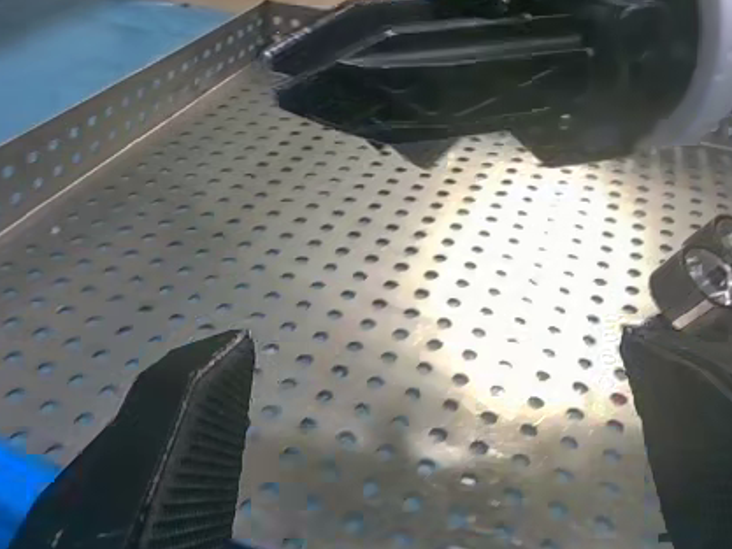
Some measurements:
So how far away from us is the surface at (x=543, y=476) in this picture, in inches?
9.5 in
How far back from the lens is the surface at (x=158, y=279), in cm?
32.9 cm
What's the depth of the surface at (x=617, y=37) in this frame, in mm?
182 mm
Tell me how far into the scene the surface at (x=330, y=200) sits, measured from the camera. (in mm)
391 mm
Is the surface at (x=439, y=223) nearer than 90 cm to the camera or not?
yes
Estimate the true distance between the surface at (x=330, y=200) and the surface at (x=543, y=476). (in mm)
204 mm
